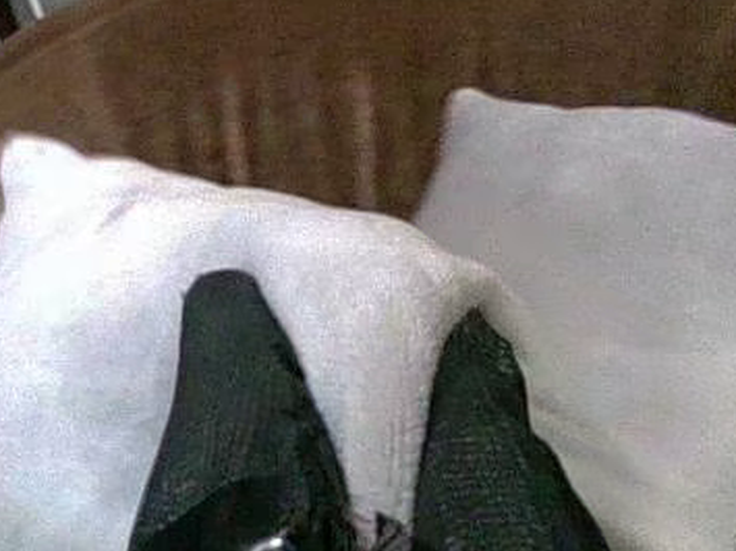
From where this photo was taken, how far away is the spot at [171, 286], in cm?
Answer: The estimated depth of the spot at [171, 286] from the camera is 10.3 cm.
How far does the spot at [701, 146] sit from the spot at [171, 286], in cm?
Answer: The vector from the spot at [171, 286] to the spot at [701, 146] has a length of 37.9 cm.
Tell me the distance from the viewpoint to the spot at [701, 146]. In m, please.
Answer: The camera sees the spot at [701, 146] at a depth of 0.427 m.
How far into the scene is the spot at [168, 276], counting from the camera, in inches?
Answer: The spot at [168, 276] lies at roughly 4.1 in from the camera.
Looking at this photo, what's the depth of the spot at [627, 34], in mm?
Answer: The spot at [627, 34] lies at roughly 520 mm from the camera.
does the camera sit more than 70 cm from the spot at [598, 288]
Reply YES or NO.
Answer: NO
